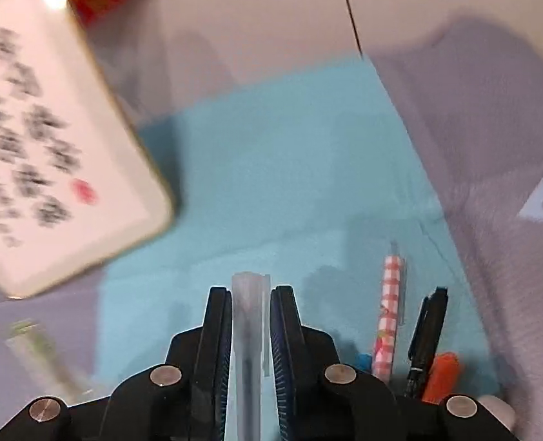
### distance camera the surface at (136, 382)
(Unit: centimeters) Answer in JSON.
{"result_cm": 7.6}

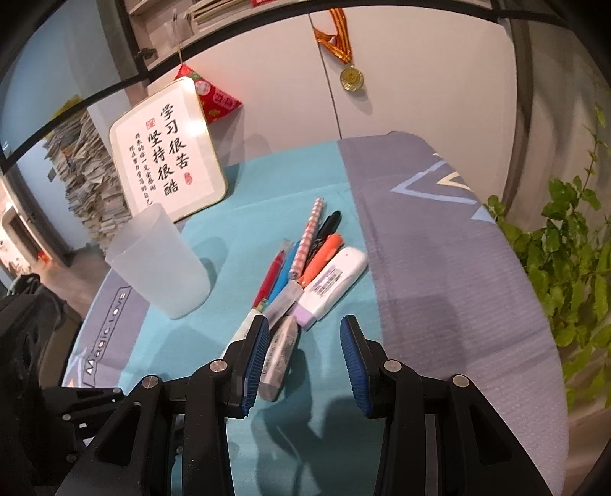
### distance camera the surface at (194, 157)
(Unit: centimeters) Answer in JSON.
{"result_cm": 32.0}

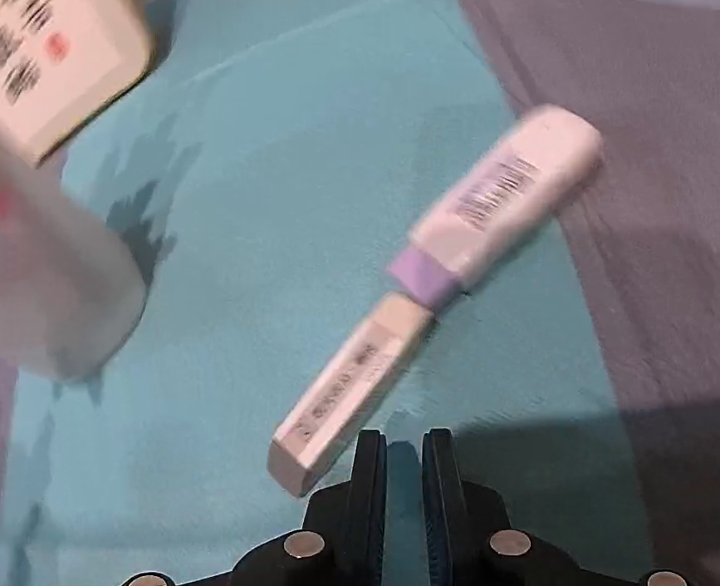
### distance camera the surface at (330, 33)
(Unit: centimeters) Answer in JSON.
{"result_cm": 24.1}

